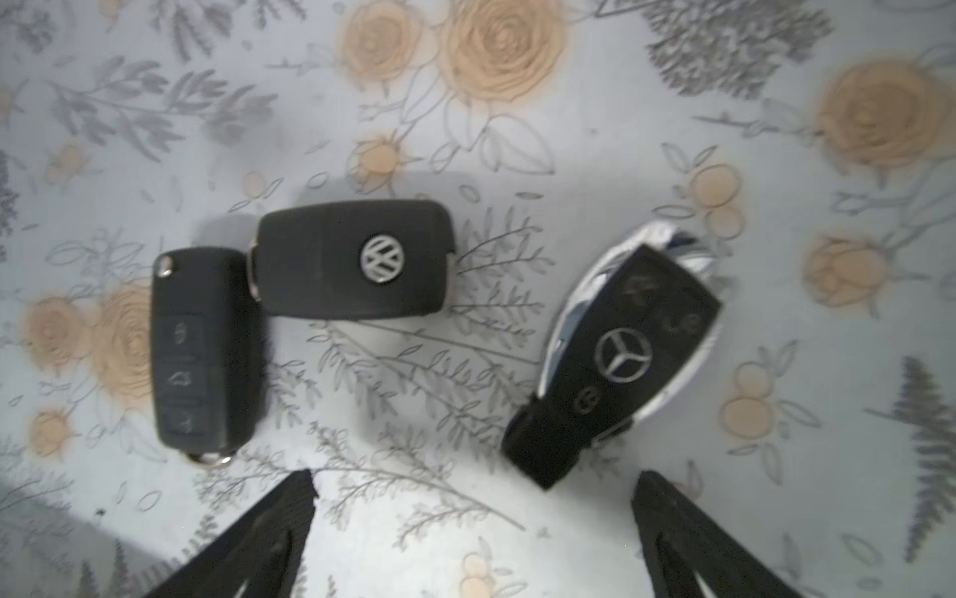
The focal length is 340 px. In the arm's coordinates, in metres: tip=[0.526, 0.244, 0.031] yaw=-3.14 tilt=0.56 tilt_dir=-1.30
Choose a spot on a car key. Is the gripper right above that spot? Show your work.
Car key: pixel (207, 316)
Where the gripper would land: (480, 473)
Error right in the image ~ -0.085 m
Error up in the image ~ 0.045 m
Image right, in the arm's axes = (cos(yaw), sin(yaw)) = (cos(-3.14), sin(-3.14)) = (-1.000, -0.002)
Image up, in the arm's axes = (-sin(yaw), cos(yaw)) = (0.002, -1.000)
Move = error right * image right + error up * image up = -0.085 * (-1.000, -0.002) + 0.045 * (0.002, -1.000) = (0.085, -0.045) m
New position = tip + move = (0.526, 0.244) + (0.085, -0.045) = (0.611, 0.199) m
Distance to move = sqrt(0.085**2 + (-0.045)**2) = 0.096 m
Lined up (within 0.02 m)? 0.096 >= 0.02, so no
